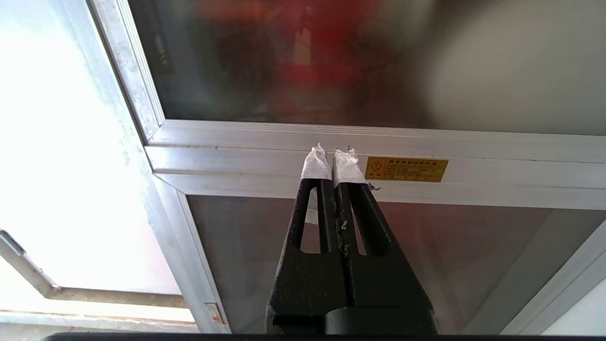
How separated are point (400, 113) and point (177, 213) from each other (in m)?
0.34

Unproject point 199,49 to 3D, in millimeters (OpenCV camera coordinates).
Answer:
(-106, -125, 306)

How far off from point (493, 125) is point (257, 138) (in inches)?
10.77

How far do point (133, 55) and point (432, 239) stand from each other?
1.556 ft

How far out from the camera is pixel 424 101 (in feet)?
1.08

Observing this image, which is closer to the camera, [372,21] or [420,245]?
[372,21]

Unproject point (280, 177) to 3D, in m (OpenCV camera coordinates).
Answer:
(-0.031, 0.004, 0.410)

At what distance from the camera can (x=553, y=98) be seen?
1.065 feet

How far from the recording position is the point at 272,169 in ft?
1.32

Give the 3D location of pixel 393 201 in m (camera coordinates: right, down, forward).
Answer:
(0.125, 0.037, 0.432)

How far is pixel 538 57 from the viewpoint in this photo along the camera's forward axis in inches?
11.58

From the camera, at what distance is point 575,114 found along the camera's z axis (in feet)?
1.11

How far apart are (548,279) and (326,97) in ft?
1.81

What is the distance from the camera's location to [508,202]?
0.43 m

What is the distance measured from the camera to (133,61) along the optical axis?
315 millimetres

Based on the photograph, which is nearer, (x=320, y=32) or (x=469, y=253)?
(x=320, y=32)

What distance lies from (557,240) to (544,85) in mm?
300

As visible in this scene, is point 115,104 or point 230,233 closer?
point 115,104

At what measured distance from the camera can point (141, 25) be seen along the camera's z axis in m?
0.29

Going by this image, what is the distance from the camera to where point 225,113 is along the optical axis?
0.35m

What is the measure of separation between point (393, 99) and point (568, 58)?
0.553 ft
